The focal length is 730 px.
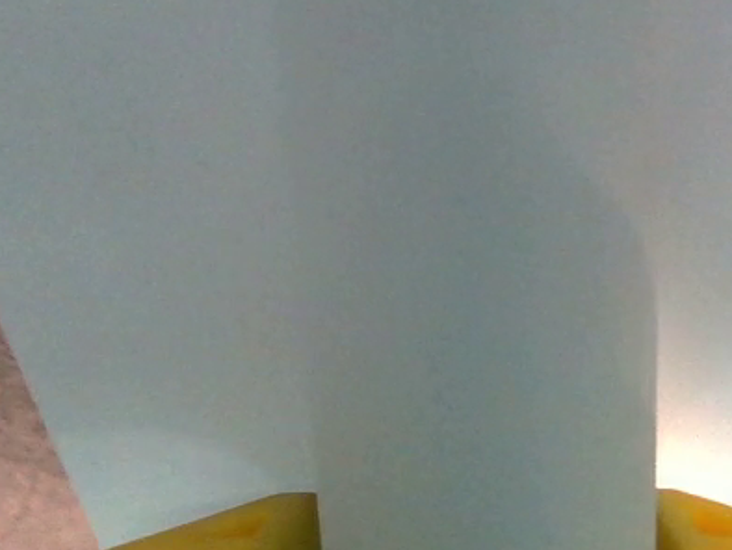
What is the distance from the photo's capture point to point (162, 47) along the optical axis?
0.320 ft

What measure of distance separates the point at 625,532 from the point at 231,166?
6.8cm

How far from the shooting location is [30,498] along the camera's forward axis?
12.1 centimetres

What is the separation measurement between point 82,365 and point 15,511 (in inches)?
1.11

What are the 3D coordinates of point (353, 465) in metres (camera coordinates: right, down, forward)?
(-0.001, 0.021, 0.082)

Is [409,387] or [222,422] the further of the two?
[222,422]

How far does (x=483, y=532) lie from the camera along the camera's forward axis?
7.6 centimetres

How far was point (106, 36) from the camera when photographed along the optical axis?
97mm

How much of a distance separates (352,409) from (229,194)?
38mm

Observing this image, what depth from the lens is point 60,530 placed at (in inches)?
4.83

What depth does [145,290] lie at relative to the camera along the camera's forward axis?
0.357 feet

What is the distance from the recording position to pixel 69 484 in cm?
12.0

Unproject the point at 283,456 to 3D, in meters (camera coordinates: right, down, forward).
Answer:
(-0.013, 0.028, 0.118)

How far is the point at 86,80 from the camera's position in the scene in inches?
3.90

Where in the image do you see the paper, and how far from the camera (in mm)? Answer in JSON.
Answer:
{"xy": [457, 183], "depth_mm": 75}

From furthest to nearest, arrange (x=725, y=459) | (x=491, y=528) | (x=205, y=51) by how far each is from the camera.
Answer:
1. (x=725, y=459)
2. (x=205, y=51)
3. (x=491, y=528)

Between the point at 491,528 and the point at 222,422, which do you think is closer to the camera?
the point at 491,528

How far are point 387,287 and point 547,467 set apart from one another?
1.00 inches
